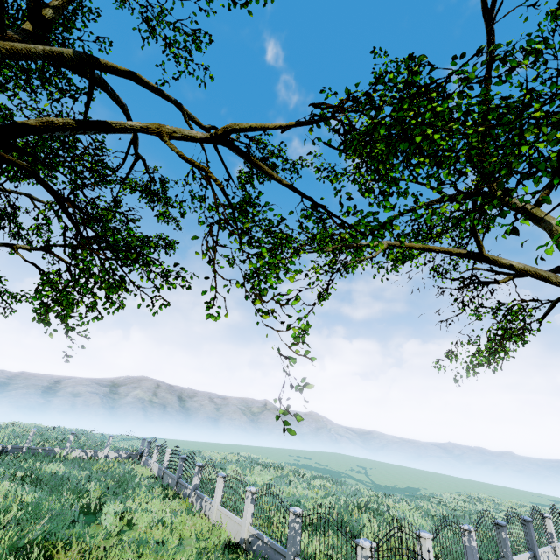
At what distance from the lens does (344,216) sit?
8711 mm

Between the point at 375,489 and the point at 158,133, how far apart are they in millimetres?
40112

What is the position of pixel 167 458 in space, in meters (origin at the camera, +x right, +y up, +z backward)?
(-9.01, -14.27, -22.44)

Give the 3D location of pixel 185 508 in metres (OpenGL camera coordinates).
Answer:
(-5.43, -13.09, -16.02)

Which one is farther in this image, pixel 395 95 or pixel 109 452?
pixel 109 452

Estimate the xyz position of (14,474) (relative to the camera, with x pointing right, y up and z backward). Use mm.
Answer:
(-17561, -12874, -18516)

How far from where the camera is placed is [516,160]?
571cm

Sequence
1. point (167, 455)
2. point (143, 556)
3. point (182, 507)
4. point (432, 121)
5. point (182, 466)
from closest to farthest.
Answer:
point (432, 121) → point (143, 556) → point (182, 507) → point (182, 466) → point (167, 455)

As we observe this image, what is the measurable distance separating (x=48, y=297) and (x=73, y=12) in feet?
43.1

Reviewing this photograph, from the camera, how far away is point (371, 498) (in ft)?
80.7

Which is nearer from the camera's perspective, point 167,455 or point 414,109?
point 414,109

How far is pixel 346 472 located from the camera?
143ft

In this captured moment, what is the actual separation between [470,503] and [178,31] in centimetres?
4591

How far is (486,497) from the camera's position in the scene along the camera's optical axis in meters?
37.6

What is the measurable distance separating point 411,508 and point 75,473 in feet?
84.9

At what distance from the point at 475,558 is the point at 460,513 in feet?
63.4

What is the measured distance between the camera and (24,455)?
76.6ft

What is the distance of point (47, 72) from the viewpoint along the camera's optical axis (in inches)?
549

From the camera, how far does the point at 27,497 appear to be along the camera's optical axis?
14258mm

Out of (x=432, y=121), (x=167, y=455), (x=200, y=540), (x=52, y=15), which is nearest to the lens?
(x=432, y=121)

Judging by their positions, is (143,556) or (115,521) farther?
(115,521)

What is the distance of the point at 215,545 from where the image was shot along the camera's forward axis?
40.8ft

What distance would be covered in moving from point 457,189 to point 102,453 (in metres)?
35.6
